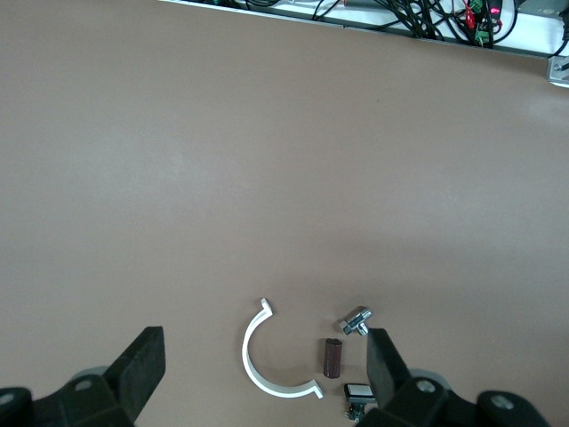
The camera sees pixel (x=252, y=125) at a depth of 0.596 metres.
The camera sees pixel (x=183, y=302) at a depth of 0.602 metres.
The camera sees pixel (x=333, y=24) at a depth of 0.596 metres.
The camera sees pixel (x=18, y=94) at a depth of 0.574 metres.
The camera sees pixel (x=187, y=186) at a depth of 0.595 metres.
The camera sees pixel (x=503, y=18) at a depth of 0.610 metres.
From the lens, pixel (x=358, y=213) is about 0.611 metres away.
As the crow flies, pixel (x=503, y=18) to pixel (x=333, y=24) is 0.306 metres.
